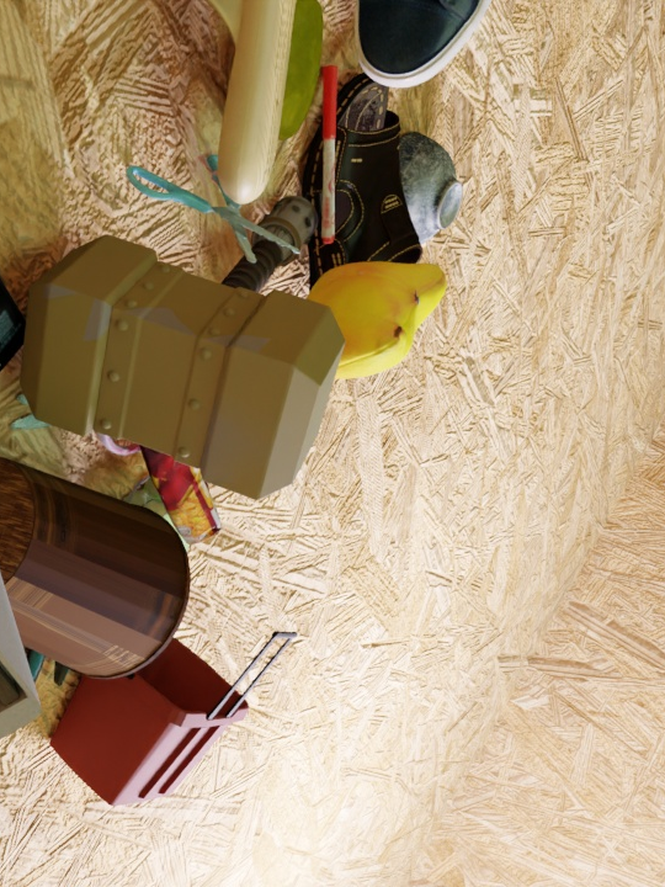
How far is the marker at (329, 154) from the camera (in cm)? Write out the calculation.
Edges: (329, 64), (328, 244)
Physical span across the view ≈ 14.6 cm
Span in the image = √((329 - 328)² + (244 - 64)²) = 180 px
Focal length ≈ 1130 px
Depth = focal length · physical span / span in the image = 1130 · 14.6 / 180 = 91.7 cm
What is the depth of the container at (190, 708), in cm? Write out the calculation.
Edges: (275, 632), (116, 805)
Physical span across the view ≈ 20.7 cm
Span in the image = √((275 - 116)² + (805 - 632)²) = 235 px
Depth = focal length · physical span / span in the image = 1130 · 20.7 / 235 = 99.5 cm
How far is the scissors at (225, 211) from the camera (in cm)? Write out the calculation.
Edges: (126, 168), (299, 250)
Physical span across the view ≈ 13.3 cm
Span in the image = √((299 - 126)² + (250 - 168)²) = 191 px
Depth = focal length · physical span / span in the image = 1130 · 13.3 / 191 = 78.7 cm
